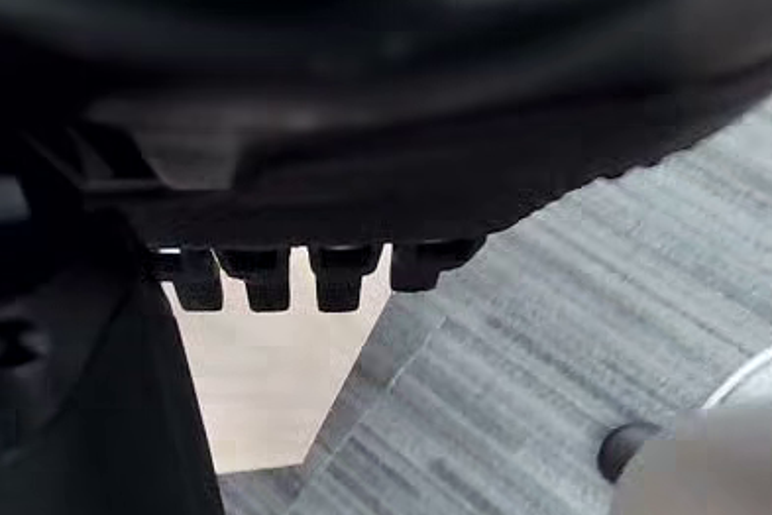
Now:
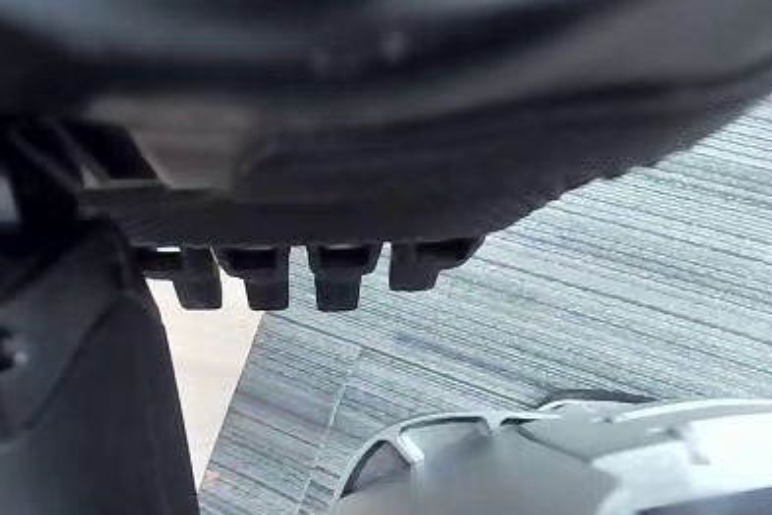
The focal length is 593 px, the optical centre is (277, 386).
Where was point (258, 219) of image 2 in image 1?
on the gripper
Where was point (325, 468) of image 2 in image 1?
[370, 429]
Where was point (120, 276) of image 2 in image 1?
on the gripper
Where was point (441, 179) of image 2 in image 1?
on the gripper
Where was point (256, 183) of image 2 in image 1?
on the gripper
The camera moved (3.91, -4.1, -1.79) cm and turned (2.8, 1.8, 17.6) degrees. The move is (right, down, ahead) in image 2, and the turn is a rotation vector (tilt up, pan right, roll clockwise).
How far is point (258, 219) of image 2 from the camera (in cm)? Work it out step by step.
Same point in image 1: it moves with the camera, so can't triangulate
Estimated depth ≈ 7.4 cm
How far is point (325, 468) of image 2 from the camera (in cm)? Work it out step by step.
Same point in image 1: (370, 429)
Lens distortion: small
With the camera's turn undone = (370, 429) rotated by (-2.8, -1.8, -17.6) degrees = (365, 430)
Disparity in x = 365 − 325 = 40 px
Pixels from centre = 365 − 277 = 88 px
Depth = (focal length × move right − pixels from centre × move ahead) / disparity = (593 × 3.91 − 88 × (-1.79)) / 40 = (2318.63 − (-157.52)) / 40 = 2476.15 / 40 = 61.9 cm
